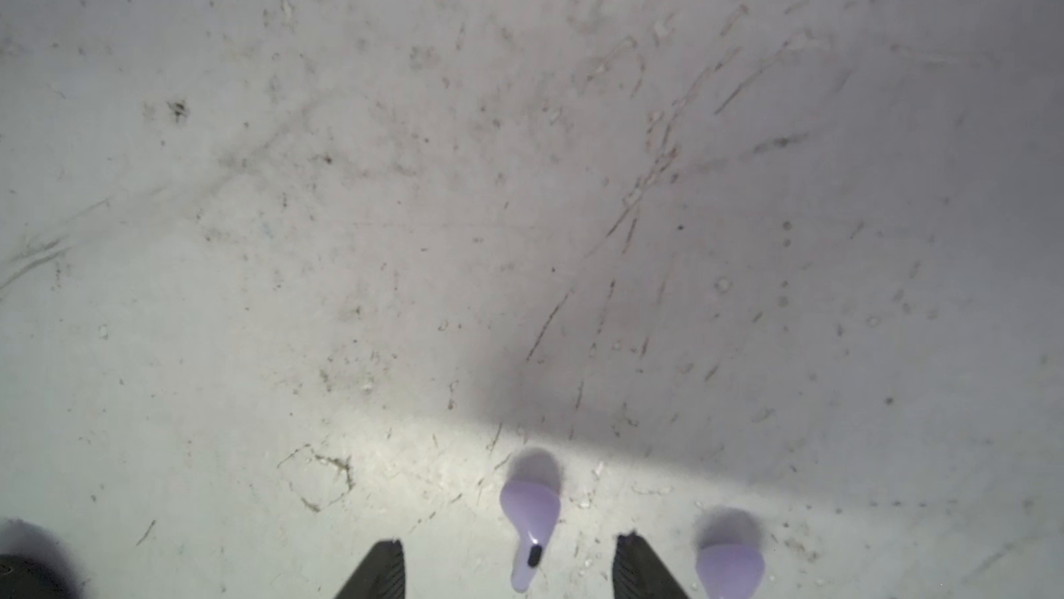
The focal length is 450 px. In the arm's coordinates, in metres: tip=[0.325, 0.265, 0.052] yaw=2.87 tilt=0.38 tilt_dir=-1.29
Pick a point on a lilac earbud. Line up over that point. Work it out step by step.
Lilac earbud: at (532, 504)
Spot straight below the gripper: (523, 477)
Gap right in the picture: about 0.003 m
Gap up in the picture: about -0.006 m
Picture right, in the arm's axes = (cos(yaw), sin(yaw)) = (cos(2.87), sin(2.87)) = (-0.963, 0.268)
Picture up, in the arm's axes = (-sin(yaw), cos(yaw)) = (-0.268, -0.963)
Move = gap right * picture right + gap up * picture up = 0.003 * (-0.963, 0.268) + (-0.006) * (-0.268, -0.963) = (-0.001, 0.007) m
New position = tip + move = (0.325, 0.265) + (-0.001, 0.007) = (0.324, 0.272) m
Distance to move = sqrt((-0.001)^2 + 0.007^2) = 0.007 m
Lined up before the move (within 0.02 m)? 0.007 < 0.02, so yes
